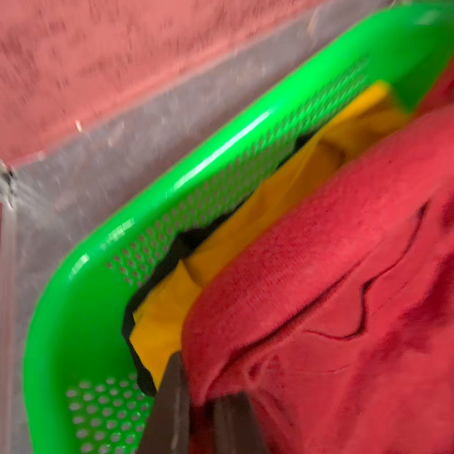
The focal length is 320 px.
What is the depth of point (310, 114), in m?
0.25
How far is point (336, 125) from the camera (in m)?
0.25
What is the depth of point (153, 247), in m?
0.24
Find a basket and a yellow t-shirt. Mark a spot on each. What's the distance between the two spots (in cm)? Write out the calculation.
Basket: at (87, 407), depth ≈ 19.8 cm
Yellow t-shirt: at (371, 117), depth ≈ 25.3 cm
Gap across the image ≈ 27.1 cm
Depth gap = 25.3 - 19.8 = 5.5 cm
Total distance = sqrt(gap across the image^2 + depth gap^2) = sqrt(27.1^2 + 5.5^2) = 27.7 cm
